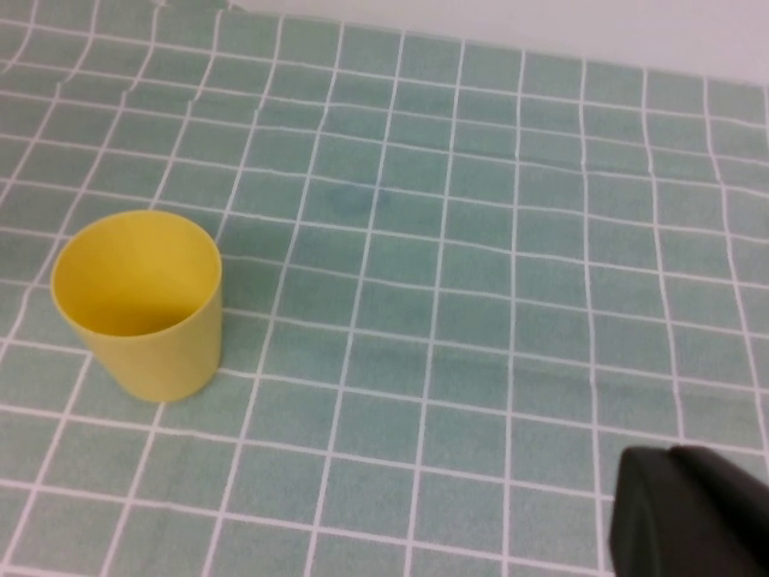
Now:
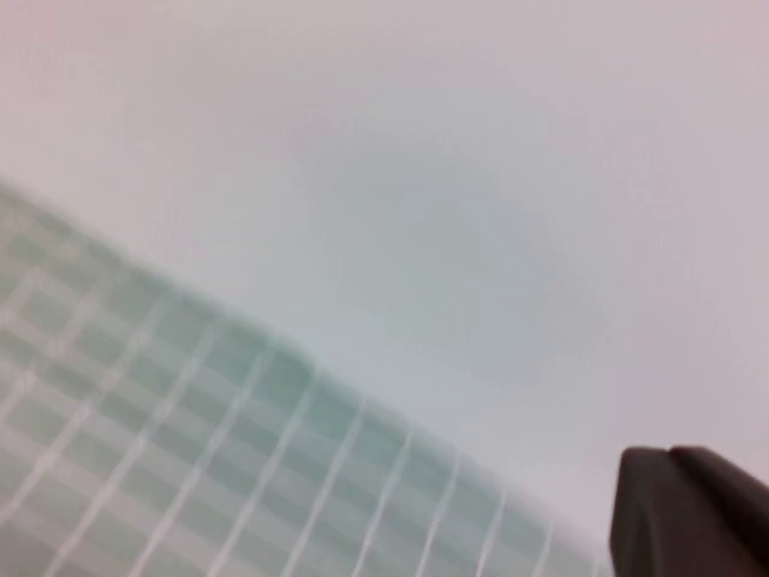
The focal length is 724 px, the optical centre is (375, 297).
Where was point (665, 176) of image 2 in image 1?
out of view
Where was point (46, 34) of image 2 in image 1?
out of view
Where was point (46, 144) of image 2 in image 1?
out of view
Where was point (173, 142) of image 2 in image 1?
out of view
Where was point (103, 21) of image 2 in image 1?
out of view
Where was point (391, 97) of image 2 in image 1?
out of view
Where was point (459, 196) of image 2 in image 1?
out of view
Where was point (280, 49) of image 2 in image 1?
out of view
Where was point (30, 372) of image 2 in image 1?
out of view
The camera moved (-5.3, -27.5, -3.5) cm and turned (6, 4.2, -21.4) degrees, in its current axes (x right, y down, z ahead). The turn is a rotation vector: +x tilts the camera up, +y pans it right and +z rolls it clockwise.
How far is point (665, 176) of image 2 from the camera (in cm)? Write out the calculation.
Same point in image 1: out of view, so can't triangulate
Depth ≈ 39.6 cm
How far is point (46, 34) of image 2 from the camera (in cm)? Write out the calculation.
Same point in image 1: out of view, so can't triangulate
Depth ≈ 48.6 cm
